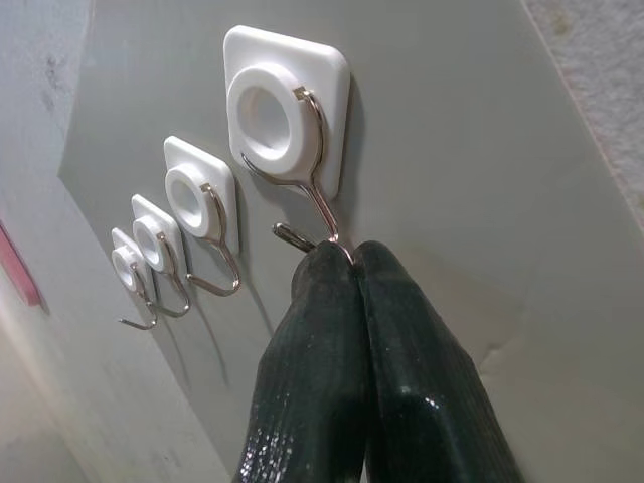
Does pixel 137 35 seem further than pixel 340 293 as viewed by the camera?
Yes

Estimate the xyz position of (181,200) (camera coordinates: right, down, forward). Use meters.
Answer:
(-0.057, -0.015, 0.166)

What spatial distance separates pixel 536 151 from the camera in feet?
0.247

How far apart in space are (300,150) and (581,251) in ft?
0.218

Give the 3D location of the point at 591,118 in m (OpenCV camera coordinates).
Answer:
(0.045, -0.020, 0.068)

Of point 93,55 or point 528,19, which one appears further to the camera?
point 93,55

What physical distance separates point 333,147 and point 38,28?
0.211m

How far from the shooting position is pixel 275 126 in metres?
0.112

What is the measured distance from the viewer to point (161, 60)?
0.481 ft

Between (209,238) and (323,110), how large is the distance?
0.269ft

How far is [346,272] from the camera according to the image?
82 millimetres

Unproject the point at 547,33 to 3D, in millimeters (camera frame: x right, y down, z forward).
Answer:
(38, -34, 68)

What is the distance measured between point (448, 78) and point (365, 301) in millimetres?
47

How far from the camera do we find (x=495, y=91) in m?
0.077

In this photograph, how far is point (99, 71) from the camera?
18.3 cm

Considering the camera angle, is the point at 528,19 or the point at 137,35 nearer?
the point at 528,19

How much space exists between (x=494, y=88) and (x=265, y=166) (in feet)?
0.208

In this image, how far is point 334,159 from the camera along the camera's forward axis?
10.6cm

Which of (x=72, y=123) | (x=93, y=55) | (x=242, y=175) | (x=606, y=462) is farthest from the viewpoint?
(x=72, y=123)

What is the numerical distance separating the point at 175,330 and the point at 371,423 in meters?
0.212

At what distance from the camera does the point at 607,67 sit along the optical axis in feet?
0.213

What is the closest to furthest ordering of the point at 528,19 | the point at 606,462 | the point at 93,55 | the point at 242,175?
the point at 528,19 < the point at 606,462 < the point at 242,175 < the point at 93,55

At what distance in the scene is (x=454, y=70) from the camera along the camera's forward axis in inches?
3.15
